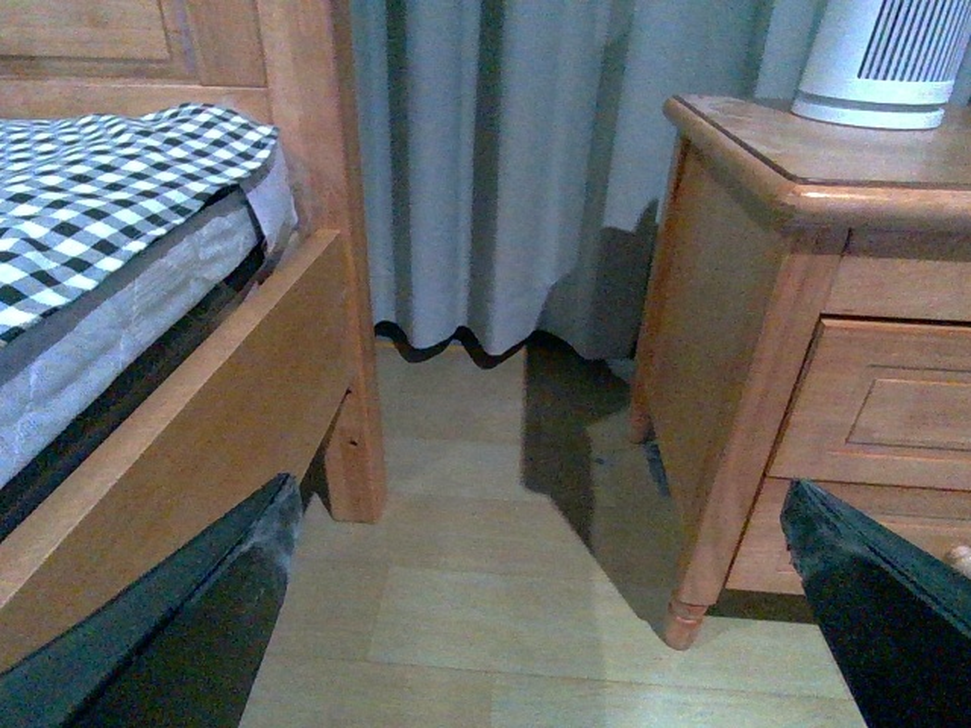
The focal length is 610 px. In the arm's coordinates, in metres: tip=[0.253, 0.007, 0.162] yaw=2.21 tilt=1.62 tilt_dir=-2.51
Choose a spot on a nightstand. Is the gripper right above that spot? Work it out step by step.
Nightstand: pixel (760, 302)
Going straight down, the gripper lands: below the picture
Offset right in the picture ≈ 0.193 m
Offset up in the picture ≈ 0.323 m
Picture right, in the arm's axes = (cos(yaw), sin(yaw)) = (cos(2.21), sin(2.21)) = (-0.597, 0.803)
Picture up, in the arm's axes = (-sin(yaw), cos(yaw)) = (-0.803, -0.597)
Move = offset right · picture right + offset up · picture up = 0.193 · (-0.597, 0.803) + 0.323 · (-0.803, -0.597) = (-0.375, -0.038) m
Goal = tip + move = (0.253, 0.007) + (-0.375, -0.038) = (-0.122, -0.031) m
Distance to move = √((-0.375)² + (-0.038)²) = 0.377 m
Lined up (within 0.02 m)? 0.377 ≥ 0.02, so no
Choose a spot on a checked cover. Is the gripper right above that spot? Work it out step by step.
Checked cover: pixel (105, 182)
Going straight down, the gripper lands: below the picture
Offset right in the picture ≈ -0.222 m
Offset up in the picture ≈ 0.272 m
Picture right, in the arm's axes = (cos(yaw), sin(yaw)) = (cos(2.21), sin(2.21)) = (-0.597, 0.803)
Picture up, in the arm's axes = (-sin(yaw), cos(yaw)) = (-0.803, -0.597)
Move = offset right · picture right + offset up · picture up = -0.222 · (-0.597, 0.803) + 0.272 · (-0.803, -0.597) = (-0.086, -0.341) m
Goal = tip + move = (0.253, 0.007) + (-0.086, -0.341) = (0.167, -0.334) m
Distance to move = √((-0.086)² + (-0.341)²) = 0.352 m
Lined up (within 0.02 m)? 0.352 ≥ 0.02, so no
